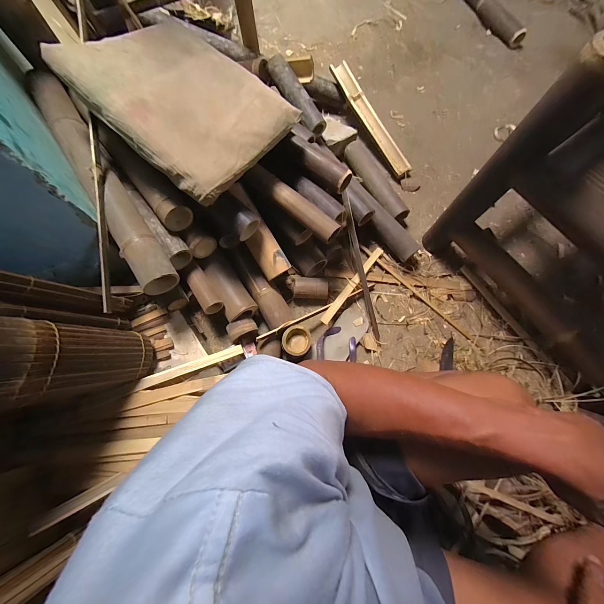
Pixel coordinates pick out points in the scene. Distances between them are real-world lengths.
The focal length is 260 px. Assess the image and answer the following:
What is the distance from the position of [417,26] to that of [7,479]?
1900 millimetres

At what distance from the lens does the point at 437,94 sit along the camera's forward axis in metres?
0.99

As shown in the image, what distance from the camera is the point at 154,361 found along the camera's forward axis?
1.987 feet

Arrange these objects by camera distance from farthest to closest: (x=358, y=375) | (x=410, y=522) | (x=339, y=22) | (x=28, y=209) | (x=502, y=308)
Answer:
(x=339, y=22), (x=502, y=308), (x=410, y=522), (x=28, y=209), (x=358, y=375)

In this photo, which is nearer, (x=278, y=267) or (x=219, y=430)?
(x=219, y=430)

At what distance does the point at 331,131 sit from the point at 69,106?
2.273ft

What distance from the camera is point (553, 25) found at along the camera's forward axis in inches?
42.58

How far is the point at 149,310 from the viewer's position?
647 mm

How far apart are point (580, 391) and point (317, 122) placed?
3.300ft

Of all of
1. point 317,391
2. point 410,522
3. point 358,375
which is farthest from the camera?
point 410,522

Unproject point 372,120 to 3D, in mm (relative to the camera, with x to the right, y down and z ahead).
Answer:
(239, -613, 891)

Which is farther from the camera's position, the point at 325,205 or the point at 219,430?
the point at 325,205

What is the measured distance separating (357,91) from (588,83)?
687 millimetres

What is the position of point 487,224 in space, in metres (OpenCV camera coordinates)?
(0.601, -0.252, 0.852)

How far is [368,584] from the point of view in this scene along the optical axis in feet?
0.42

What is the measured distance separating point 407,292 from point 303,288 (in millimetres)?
310

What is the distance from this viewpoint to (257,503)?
92 mm

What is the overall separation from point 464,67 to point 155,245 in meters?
1.35

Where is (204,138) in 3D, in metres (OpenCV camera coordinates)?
(-0.188, -0.314, 0.507)

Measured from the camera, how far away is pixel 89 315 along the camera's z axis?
1.703 ft

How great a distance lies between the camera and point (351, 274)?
2.533 ft

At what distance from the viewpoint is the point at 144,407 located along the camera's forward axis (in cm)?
55.9
